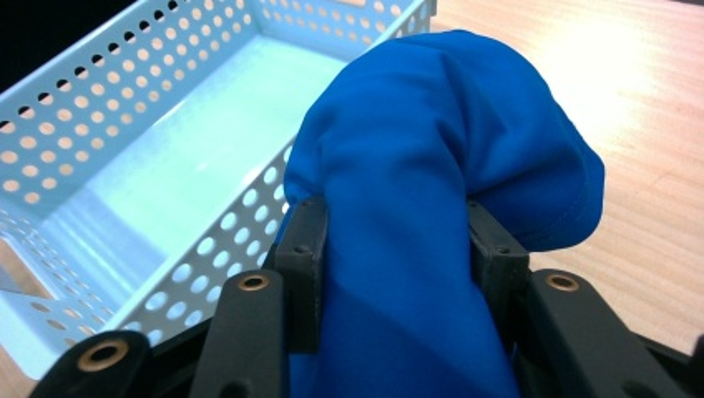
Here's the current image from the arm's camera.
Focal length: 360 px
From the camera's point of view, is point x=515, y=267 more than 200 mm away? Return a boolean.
false
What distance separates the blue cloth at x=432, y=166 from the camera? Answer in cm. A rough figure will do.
~8 cm
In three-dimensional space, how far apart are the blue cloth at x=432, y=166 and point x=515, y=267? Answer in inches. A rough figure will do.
~1 in
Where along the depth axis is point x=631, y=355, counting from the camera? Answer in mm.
~51 mm
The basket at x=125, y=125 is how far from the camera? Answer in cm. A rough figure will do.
~30 cm
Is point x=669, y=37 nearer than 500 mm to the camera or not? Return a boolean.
true
